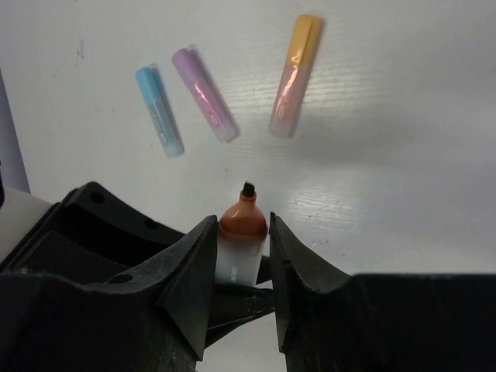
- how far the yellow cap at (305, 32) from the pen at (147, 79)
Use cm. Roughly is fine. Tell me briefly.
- Around 21 centimetres.
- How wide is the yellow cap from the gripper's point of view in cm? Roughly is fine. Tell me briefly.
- Close to 2 centimetres.
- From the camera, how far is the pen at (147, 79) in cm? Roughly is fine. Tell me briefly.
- 38 centimetres, roughly.
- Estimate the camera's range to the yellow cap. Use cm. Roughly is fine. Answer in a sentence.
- I'd estimate 28 centimetres.
